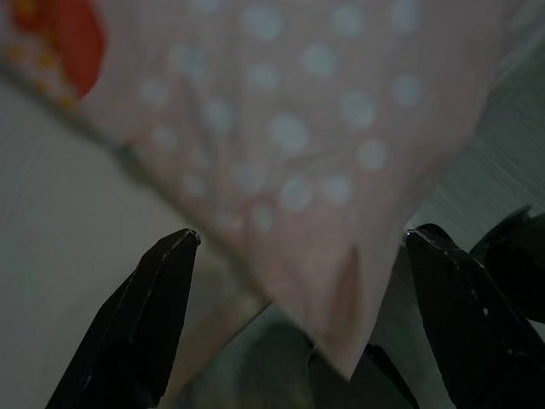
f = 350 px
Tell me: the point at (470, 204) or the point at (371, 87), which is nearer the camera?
point at (371, 87)
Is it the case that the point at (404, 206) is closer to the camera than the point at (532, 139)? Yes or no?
Yes
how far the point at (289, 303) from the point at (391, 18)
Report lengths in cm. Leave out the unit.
13.7
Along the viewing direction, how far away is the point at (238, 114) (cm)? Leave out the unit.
14.7
